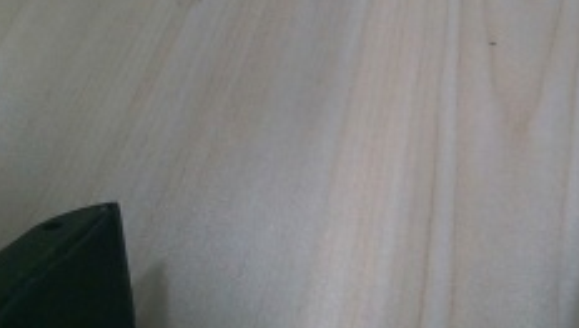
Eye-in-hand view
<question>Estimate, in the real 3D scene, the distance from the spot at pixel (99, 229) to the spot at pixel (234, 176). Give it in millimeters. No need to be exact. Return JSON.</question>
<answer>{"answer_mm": 39}</answer>
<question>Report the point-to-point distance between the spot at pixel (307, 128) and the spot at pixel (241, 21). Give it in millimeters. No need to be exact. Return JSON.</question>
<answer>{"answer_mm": 34}</answer>
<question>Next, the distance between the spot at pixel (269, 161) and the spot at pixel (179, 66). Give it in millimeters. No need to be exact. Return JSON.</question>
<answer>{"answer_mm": 33}</answer>
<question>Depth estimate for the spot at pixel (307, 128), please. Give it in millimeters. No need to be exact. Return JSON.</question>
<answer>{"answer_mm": 117}</answer>
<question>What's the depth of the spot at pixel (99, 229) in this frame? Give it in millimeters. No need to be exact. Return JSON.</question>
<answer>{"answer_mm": 78}</answer>
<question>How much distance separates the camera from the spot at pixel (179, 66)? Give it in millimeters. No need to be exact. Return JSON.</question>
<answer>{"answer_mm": 127}</answer>
